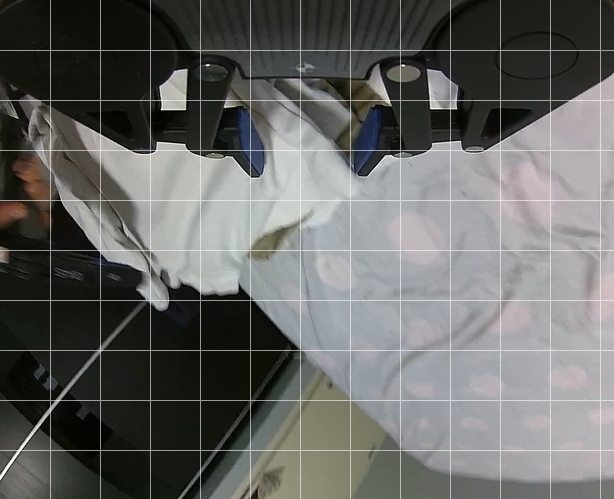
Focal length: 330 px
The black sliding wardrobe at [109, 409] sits 117.8 cm from the camera.
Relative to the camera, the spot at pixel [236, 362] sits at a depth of 166.5 cm.
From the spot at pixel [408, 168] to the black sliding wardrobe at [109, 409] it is 157.1 cm.
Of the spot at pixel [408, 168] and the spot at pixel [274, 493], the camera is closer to the spot at pixel [408, 168].
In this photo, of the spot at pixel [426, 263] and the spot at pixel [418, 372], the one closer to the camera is the spot at pixel [426, 263].
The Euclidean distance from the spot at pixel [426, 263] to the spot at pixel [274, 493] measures 182.2 cm.
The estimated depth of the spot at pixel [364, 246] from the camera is 41.8 cm.
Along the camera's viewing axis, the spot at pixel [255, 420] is 163.2 cm out.
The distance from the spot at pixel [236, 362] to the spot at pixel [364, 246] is 146.3 cm.
